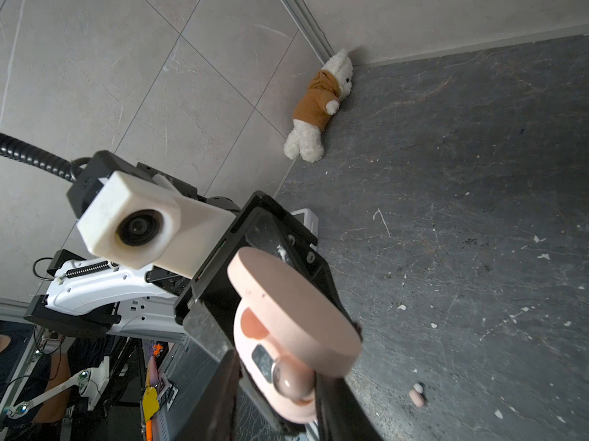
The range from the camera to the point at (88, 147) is 0.550 m.
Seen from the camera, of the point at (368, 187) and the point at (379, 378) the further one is the point at (368, 187).
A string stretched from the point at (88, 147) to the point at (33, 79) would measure 0.143 m.
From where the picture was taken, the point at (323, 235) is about 0.622 m away.
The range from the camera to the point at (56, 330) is 0.341 m.
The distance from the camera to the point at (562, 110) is 0.417 m.
